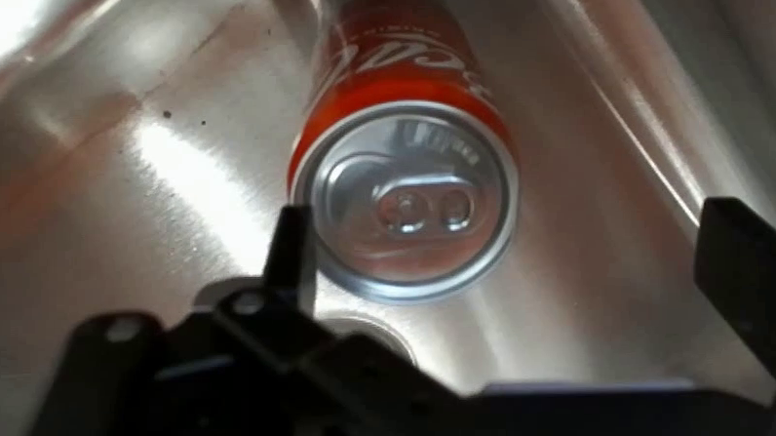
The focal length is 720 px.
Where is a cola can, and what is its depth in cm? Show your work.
Position in the image: (402, 169)
Endpoints: (289, 192), (496, 107)
Span in the image = √((496 − 289)² + (192 − 107)²) = 224 px
True span ≈ 5.1 cm
Depth = focal length × true span ÷ span in the image = 720 × 5.1 ÷ 224 = 16.4 cm
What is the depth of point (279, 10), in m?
0.244
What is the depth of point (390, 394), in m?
0.088
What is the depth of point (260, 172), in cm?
27.2
